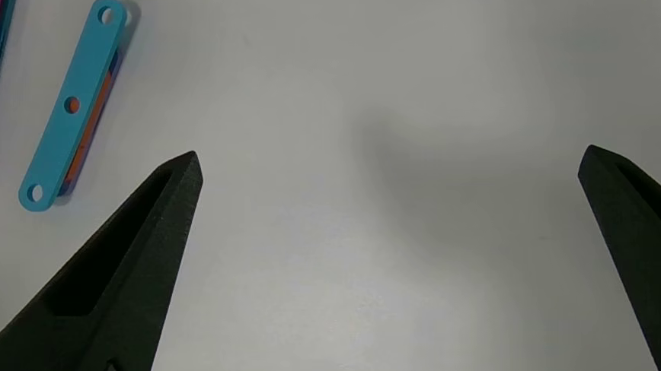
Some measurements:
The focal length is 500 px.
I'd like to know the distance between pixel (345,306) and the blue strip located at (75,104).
~7.0 in
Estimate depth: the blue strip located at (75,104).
~10.5 in
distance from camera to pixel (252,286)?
~9.7 in
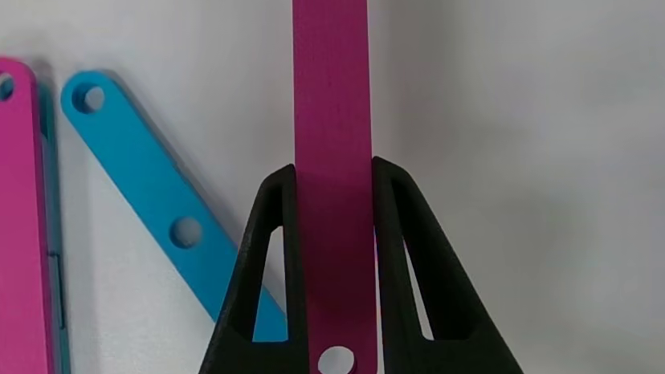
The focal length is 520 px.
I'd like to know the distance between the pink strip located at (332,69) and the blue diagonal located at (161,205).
~2.6 in
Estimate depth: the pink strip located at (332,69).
~4.9 in
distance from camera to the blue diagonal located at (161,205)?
~6.0 in
